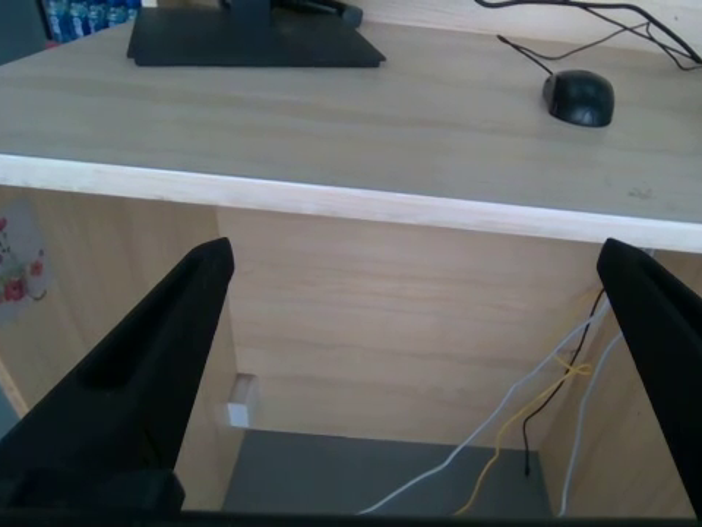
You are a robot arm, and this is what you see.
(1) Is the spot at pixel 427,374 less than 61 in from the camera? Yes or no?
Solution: Yes
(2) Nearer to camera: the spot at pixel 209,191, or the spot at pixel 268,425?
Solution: The spot at pixel 209,191
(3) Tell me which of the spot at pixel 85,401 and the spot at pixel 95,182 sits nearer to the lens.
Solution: The spot at pixel 85,401
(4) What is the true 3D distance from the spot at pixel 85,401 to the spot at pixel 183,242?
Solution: About 24.4 in
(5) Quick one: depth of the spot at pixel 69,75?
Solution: About 14.3 in
